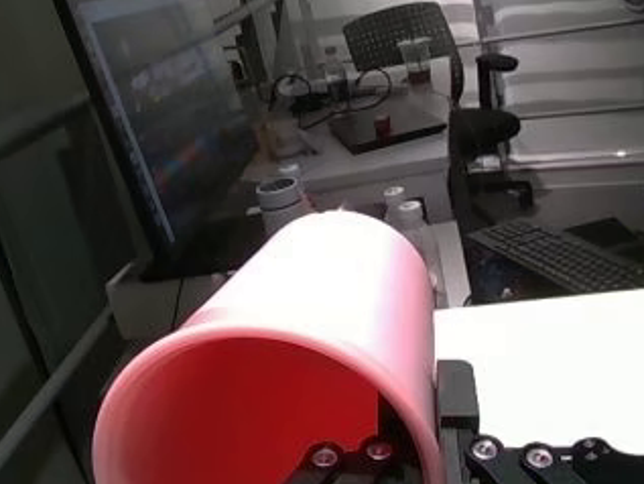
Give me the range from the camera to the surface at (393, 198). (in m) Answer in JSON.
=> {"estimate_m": 1.17}
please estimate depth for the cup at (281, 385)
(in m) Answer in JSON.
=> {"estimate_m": 0.21}
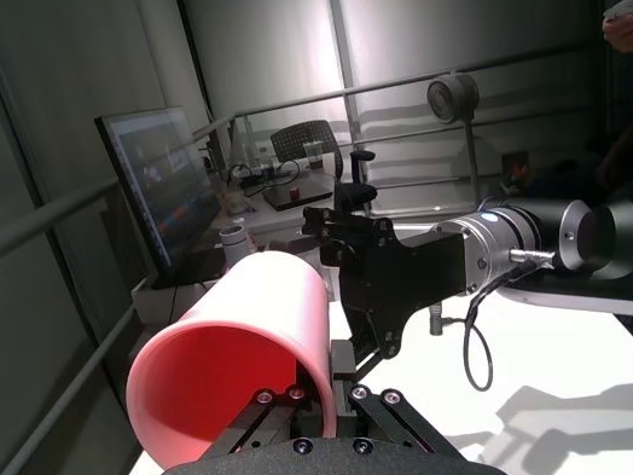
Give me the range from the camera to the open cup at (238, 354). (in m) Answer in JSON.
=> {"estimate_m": 0.20}
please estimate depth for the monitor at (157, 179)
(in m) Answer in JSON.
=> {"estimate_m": 1.09}
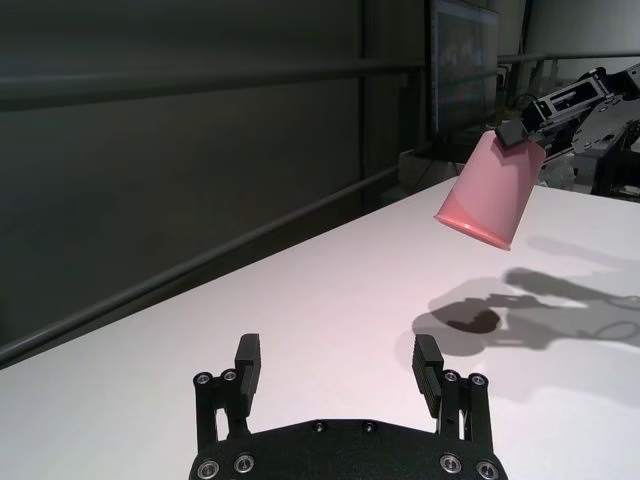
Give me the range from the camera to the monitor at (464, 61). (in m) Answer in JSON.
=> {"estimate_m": 1.15}
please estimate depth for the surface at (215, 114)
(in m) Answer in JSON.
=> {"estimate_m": 0.96}
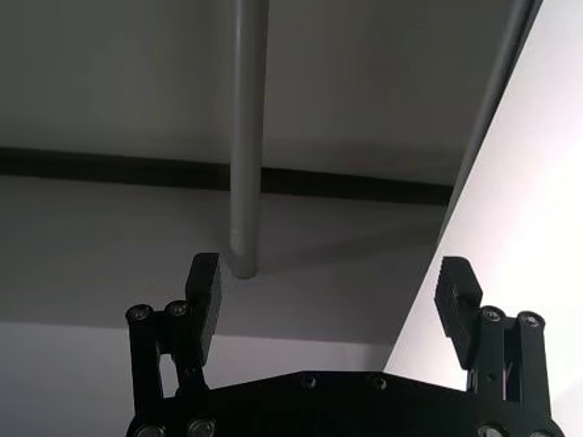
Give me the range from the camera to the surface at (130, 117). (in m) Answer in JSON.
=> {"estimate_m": 0.98}
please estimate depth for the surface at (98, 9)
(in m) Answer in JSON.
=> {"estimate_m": 0.84}
